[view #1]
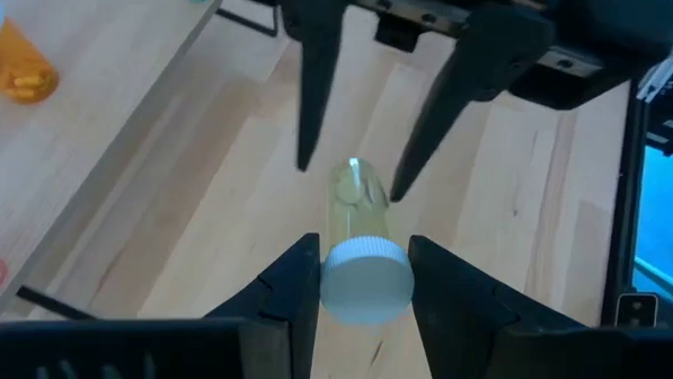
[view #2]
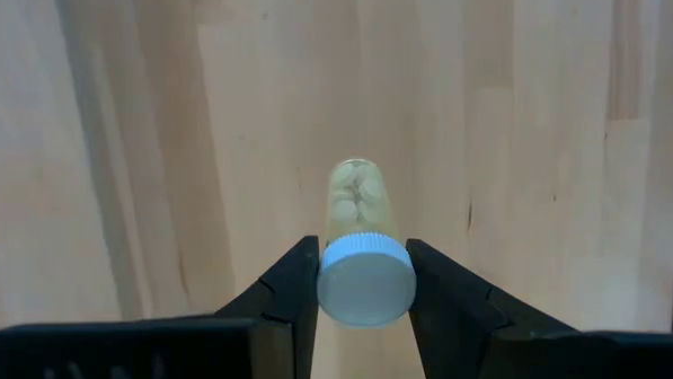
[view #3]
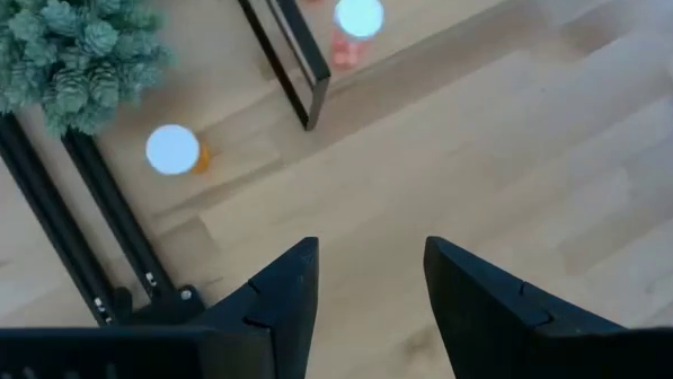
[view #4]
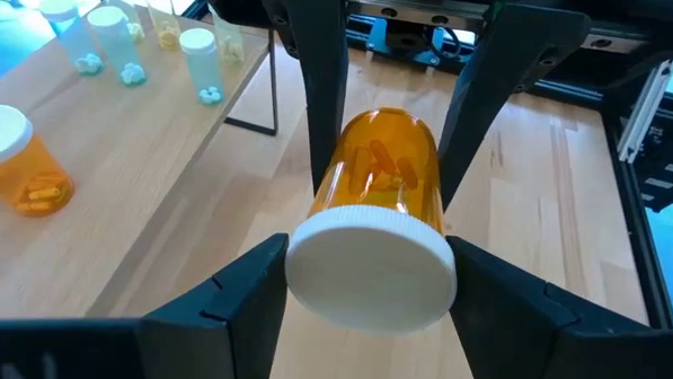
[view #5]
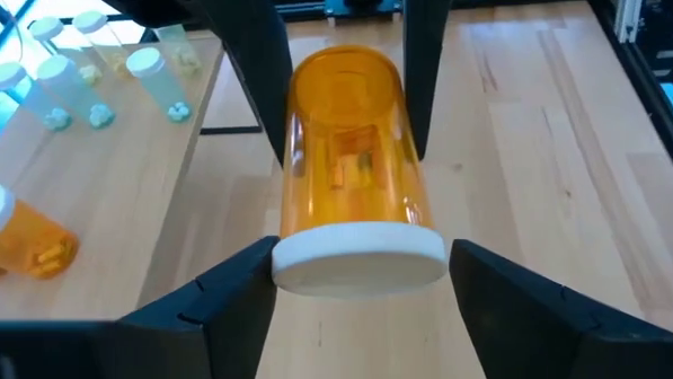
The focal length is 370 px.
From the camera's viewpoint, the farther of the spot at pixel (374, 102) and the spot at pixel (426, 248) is the spot at pixel (374, 102).
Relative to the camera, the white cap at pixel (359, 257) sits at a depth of 8.3 centimetres.
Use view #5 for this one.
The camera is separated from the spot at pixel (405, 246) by 8.2 centimetres.
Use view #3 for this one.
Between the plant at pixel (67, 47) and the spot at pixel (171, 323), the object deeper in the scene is the spot at pixel (171, 323).
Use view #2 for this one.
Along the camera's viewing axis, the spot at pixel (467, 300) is 6.7 centimetres out.
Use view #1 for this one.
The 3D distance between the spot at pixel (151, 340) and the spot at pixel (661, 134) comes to 92.4 centimetres.
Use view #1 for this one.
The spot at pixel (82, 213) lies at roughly 38.7 centimetres from the camera.
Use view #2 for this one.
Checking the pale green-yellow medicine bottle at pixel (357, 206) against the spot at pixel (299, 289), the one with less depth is the spot at pixel (299, 289).
